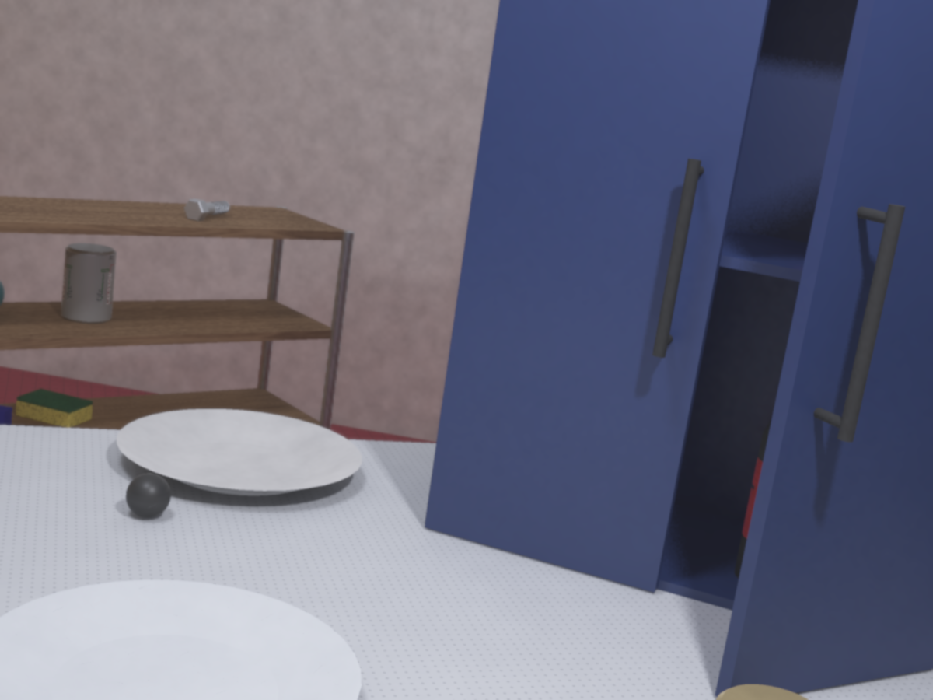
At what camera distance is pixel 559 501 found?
1.149 metres

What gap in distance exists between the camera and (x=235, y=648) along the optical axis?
0.918m

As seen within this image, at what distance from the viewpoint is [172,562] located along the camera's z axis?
1.054 m

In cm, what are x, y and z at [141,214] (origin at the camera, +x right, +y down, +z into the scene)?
(-49.6, -20.7, 192.3)

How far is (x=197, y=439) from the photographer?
1.346 m

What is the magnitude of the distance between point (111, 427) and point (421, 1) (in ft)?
6.438

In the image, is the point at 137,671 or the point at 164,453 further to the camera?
the point at 164,453

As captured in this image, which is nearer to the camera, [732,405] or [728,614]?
[728,614]

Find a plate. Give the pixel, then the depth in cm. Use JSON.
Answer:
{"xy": [239, 450], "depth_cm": 133.7}

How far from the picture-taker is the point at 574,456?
1.136m

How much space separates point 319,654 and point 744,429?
1.915 feet

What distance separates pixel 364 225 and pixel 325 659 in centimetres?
285.5

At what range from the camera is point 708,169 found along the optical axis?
1.051 meters

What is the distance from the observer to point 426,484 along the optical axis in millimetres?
1328

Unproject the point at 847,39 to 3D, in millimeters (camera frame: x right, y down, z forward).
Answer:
(366, -299, 1213)

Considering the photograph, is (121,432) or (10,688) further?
(121,432)

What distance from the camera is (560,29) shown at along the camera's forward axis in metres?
1.076

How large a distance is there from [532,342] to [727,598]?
286 mm
